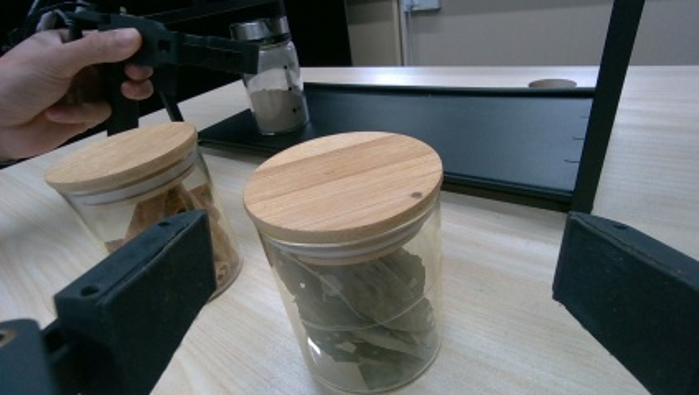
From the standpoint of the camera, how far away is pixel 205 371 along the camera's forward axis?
17.7 cm

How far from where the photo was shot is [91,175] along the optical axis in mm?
163

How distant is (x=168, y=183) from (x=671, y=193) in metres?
0.304

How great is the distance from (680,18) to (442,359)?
1.784 meters

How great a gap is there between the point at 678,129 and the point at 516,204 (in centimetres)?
17.5

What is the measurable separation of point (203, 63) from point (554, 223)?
11.53 inches

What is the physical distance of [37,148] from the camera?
11.78 inches

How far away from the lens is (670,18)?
1316 millimetres

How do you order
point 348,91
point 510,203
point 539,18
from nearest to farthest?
point 510,203, point 348,91, point 539,18

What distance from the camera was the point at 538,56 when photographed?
156.1 cm

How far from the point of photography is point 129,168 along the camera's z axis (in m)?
0.163

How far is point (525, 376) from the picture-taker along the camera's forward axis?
0.152 meters

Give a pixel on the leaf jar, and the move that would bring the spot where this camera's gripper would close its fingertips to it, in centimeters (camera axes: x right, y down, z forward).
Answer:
[355,254], offset (-0.7, 1.2, 0.5)

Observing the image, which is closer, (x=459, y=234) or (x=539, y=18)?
(x=459, y=234)

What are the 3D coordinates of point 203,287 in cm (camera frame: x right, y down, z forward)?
(-3.5, 2.2, 8.7)

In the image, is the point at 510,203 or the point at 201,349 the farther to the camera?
the point at 510,203

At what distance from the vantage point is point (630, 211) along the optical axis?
0.733 ft

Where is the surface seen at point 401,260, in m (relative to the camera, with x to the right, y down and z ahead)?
(0.018, 0.022, 0.125)
